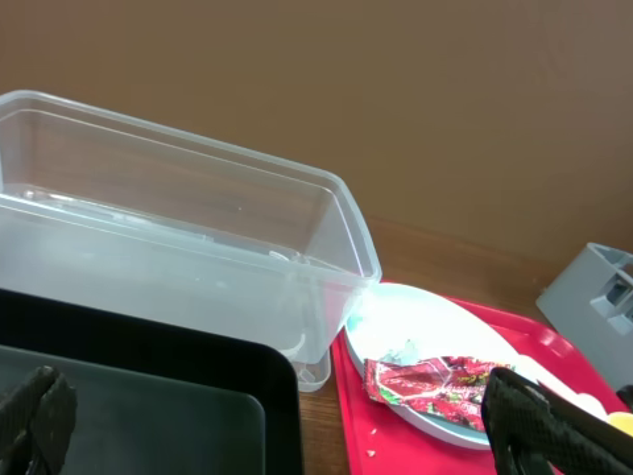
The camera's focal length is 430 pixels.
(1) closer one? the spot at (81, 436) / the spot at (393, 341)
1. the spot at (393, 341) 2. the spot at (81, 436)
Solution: 2.
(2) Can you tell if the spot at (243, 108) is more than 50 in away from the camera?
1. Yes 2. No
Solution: 2.
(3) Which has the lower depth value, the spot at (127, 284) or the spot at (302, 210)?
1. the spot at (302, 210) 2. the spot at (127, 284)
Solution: 2.
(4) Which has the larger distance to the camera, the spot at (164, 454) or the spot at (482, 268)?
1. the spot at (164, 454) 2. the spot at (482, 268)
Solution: 2.
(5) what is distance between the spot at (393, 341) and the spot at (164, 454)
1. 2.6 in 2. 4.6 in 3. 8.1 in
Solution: 3.
